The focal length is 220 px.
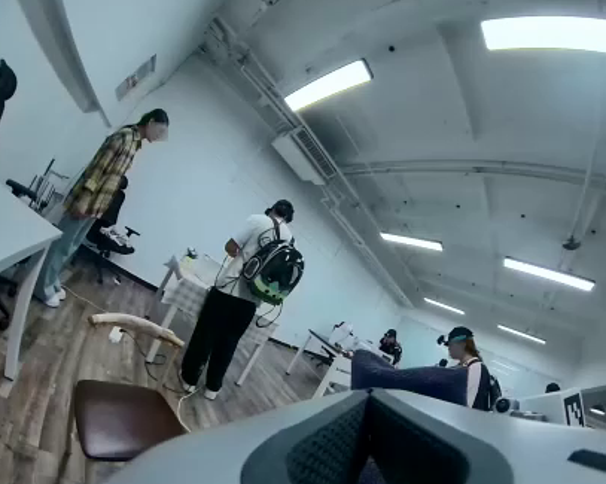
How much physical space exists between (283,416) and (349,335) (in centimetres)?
327.7

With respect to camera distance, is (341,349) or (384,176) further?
(384,176)

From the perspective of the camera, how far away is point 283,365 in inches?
130.28

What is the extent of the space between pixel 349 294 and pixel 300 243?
1.842m

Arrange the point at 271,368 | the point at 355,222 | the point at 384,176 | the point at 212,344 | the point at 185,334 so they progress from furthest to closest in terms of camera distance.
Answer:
1. the point at 355,222
2. the point at 384,176
3. the point at 271,368
4. the point at 185,334
5. the point at 212,344

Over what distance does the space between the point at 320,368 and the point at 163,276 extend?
334.1cm

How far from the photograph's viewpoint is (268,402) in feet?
6.401

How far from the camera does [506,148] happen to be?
181.7cm

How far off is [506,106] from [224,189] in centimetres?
379.4

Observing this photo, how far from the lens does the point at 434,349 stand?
14.826ft

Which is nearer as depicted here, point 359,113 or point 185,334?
point 185,334

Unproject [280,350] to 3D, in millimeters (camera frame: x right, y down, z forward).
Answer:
(-505, 2050, 4067)

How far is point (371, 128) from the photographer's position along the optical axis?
120.64 inches

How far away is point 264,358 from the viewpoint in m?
3.193

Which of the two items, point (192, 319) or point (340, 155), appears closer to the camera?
point (192, 319)

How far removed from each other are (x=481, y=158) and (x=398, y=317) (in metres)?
4.838

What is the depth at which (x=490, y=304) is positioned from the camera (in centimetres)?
431.3

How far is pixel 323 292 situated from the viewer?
487.3 centimetres

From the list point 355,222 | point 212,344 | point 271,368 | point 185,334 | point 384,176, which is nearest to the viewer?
point 212,344

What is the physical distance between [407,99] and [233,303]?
9.198 feet

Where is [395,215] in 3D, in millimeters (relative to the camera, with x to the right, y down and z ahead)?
(1911, -620, 4509)

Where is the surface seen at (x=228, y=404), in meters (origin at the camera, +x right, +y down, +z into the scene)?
(-0.705, 1.311, 1.622)

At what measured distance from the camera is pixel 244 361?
8.911ft
